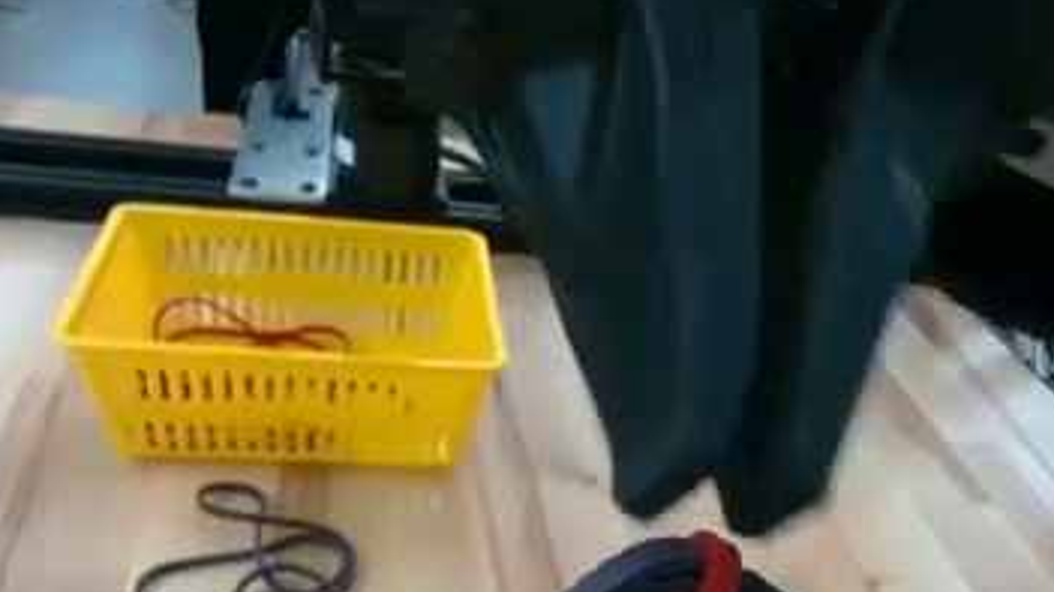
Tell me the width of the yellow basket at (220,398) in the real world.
15.1 cm
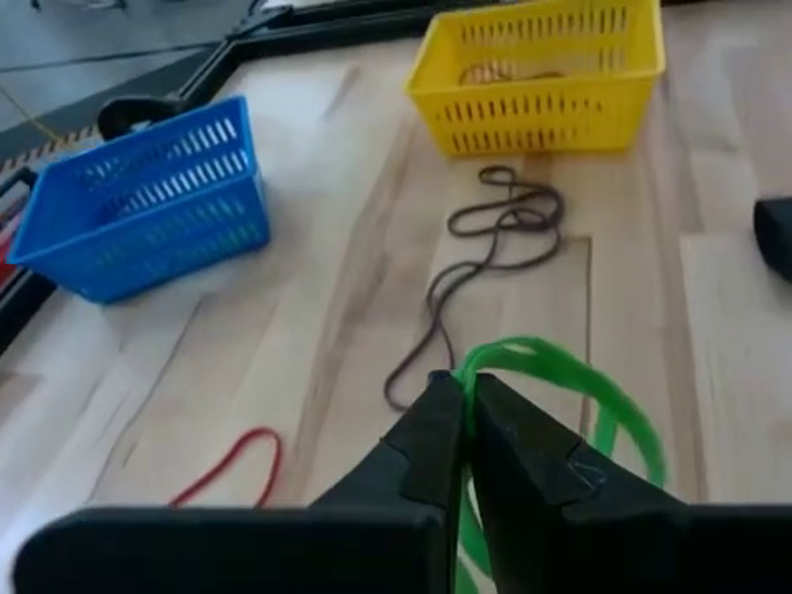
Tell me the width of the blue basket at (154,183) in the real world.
15.0 cm
